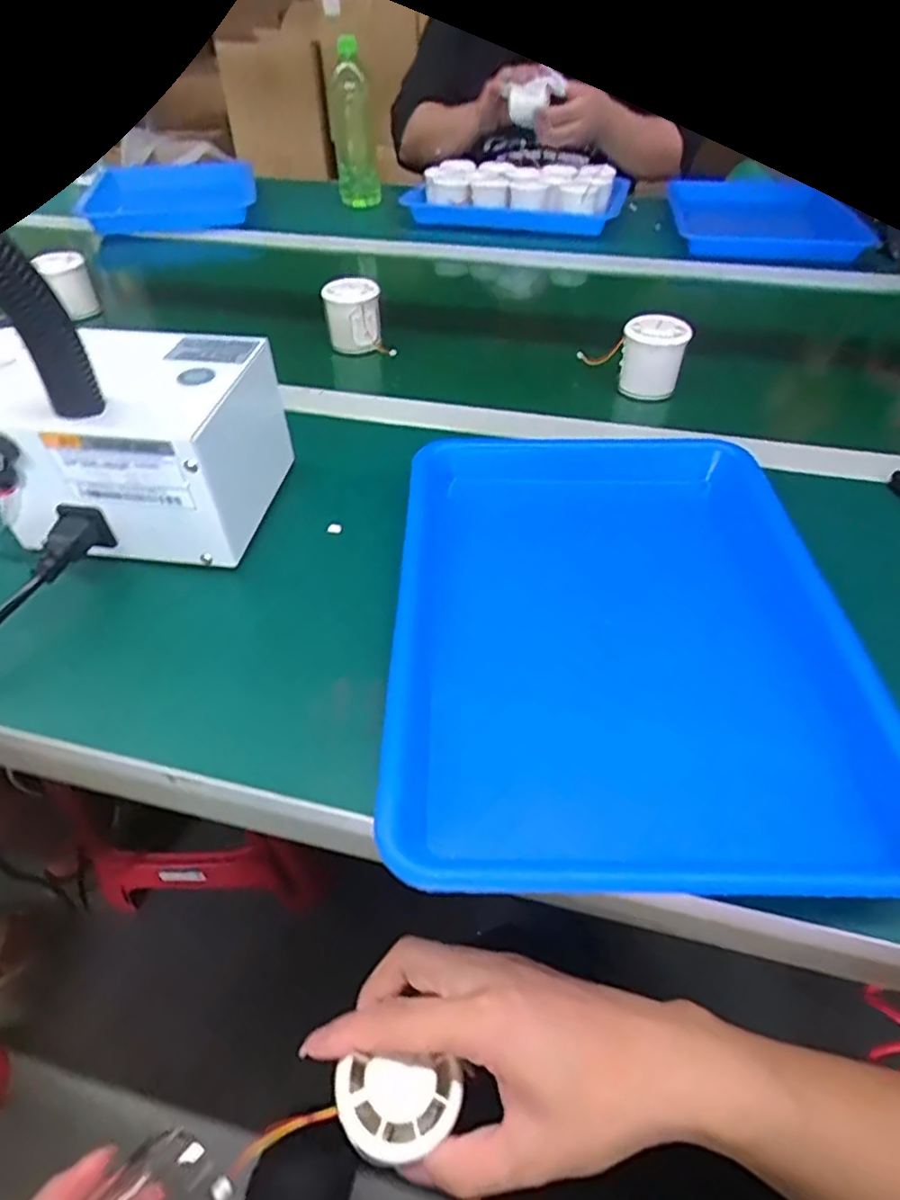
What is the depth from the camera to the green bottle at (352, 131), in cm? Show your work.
Edge pixels: (340, 35), (363, 209)
Real size across the line of sight ≈ 27.5 cm
Size in pixels = √((363 − 340)² + (209 − 35)²) = 176 px
Focal length ≈ 630 px
Depth = focal length × real size / size in pixels = 630 × 27.5 / 176 = 98.4 cm
